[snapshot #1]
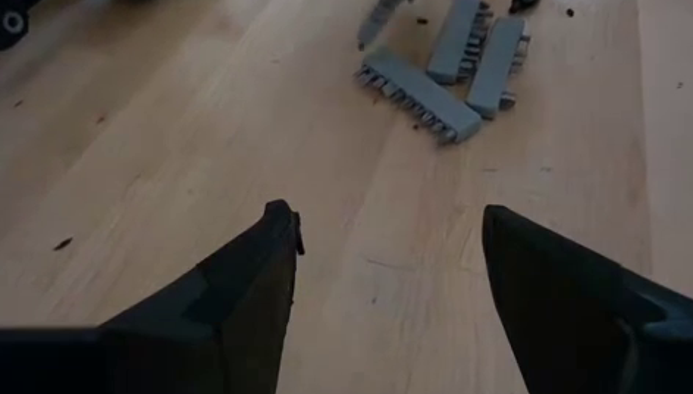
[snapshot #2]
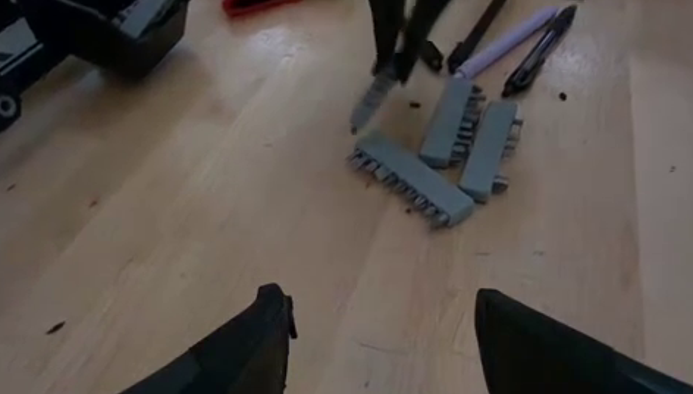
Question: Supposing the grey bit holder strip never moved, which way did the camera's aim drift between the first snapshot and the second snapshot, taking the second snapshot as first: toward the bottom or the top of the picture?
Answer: The bottom.

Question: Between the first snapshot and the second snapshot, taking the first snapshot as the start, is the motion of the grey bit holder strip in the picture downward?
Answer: Yes.

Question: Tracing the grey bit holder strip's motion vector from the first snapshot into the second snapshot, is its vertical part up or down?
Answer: Down.

